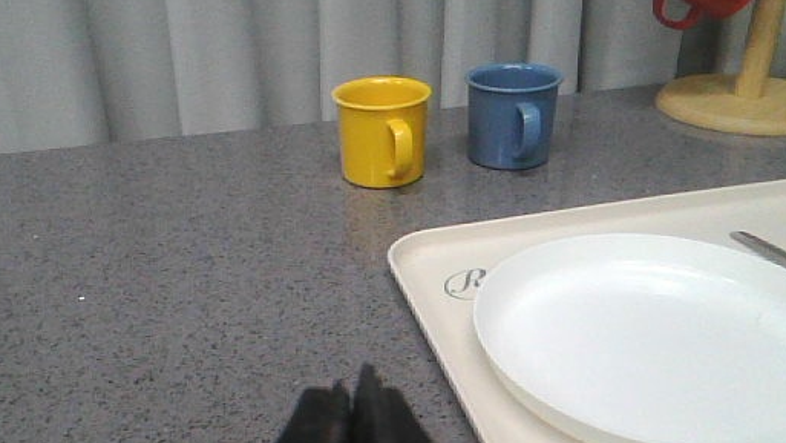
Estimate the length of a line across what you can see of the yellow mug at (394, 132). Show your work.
True size ≈ 6.7 cm
Endpoints: (339, 132), (425, 132)
Size in pixels = 425 - 339 = 86 px
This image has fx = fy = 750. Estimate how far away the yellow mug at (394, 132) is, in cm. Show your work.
Depth = focal length × true size / size in pixels = 750 × 6.7 / 86 = 58.4 cm
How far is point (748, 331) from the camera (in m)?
0.397
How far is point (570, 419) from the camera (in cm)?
32.5
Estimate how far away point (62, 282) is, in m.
0.478
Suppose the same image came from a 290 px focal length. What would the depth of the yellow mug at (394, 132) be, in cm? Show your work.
Depth = focal length × true size / size in pixels = 290 × 6.7 / 86 = 22.6 cm
